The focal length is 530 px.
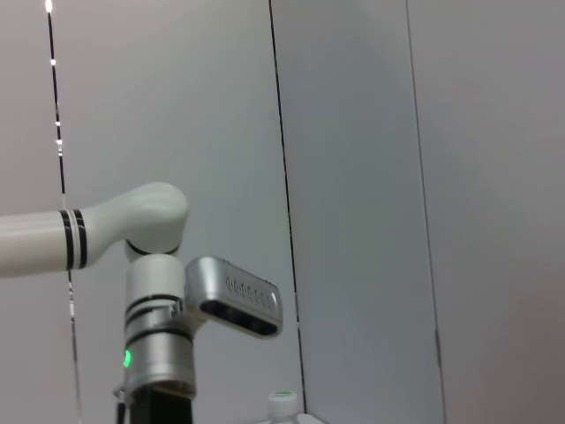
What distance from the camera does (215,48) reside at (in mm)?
1020

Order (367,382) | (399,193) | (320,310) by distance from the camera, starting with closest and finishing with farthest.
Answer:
1. (399,193)
2. (367,382)
3. (320,310)

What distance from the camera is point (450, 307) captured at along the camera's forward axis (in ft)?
2.177

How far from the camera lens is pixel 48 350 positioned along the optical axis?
34.25 inches

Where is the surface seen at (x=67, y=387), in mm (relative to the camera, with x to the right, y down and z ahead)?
(-360, 284, 880)

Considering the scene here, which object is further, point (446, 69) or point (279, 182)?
point (279, 182)

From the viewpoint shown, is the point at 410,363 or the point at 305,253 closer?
the point at 410,363

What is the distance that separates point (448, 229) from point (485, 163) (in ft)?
0.321

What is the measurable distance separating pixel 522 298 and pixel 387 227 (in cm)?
24.2

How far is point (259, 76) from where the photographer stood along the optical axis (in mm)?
1057

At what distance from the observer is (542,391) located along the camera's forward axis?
1.802ft

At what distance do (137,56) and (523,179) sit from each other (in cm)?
69.4

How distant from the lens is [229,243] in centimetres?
100.5

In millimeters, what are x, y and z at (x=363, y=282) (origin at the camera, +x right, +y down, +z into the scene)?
(117, 108, 838)

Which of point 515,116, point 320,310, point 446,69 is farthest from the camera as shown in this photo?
point 320,310

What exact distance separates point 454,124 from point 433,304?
228 mm

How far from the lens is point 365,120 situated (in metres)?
0.805

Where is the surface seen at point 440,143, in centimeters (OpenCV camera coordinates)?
(18.8, -8.6, 66.1)

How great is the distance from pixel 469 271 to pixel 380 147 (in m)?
0.235

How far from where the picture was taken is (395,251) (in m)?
0.758

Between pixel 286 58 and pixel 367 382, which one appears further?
pixel 286 58

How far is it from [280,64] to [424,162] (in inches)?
18.34

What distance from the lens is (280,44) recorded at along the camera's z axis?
3.433 feet
